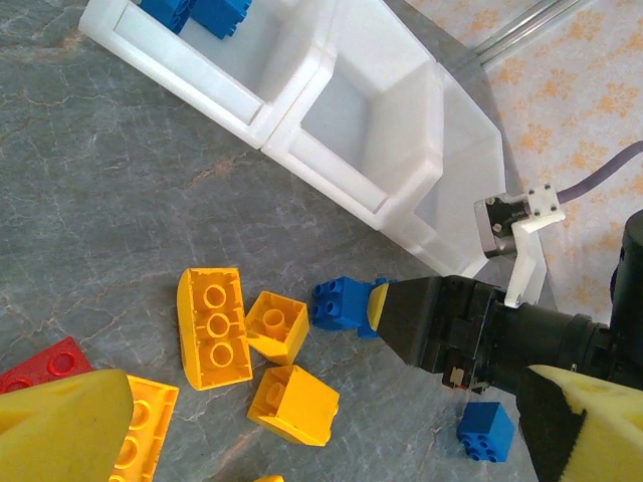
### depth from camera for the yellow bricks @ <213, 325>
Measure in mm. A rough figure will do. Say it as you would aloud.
Two hundred nineteen millimetres.

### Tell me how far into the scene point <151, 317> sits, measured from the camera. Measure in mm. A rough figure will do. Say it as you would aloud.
Two hundred sixteen millimetres.

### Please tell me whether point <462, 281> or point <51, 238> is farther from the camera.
Point <462, 281>.

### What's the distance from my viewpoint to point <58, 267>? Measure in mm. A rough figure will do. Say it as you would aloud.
One hundred ninety-four millimetres.

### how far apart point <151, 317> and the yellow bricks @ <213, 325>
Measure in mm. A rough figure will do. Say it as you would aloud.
Thirty-four millimetres.

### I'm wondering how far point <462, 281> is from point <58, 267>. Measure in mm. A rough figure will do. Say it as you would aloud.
Two hundred twenty-three millimetres.

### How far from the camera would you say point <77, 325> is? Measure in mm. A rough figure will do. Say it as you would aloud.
One hundred ninety-two millimetres.

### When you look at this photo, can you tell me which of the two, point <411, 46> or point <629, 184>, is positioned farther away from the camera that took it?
Point <629, 184>.

